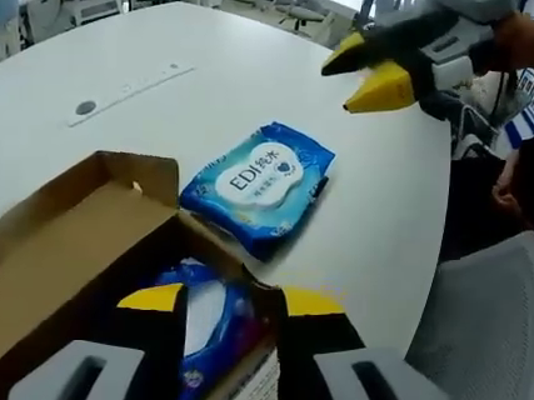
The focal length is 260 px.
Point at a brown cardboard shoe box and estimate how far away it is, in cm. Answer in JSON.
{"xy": [26, 289], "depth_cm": 14.9}
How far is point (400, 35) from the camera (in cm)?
15.8
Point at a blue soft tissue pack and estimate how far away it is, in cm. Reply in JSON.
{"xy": [258, 190], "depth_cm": 27.3}
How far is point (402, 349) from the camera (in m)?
0.19
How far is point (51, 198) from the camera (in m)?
0.24
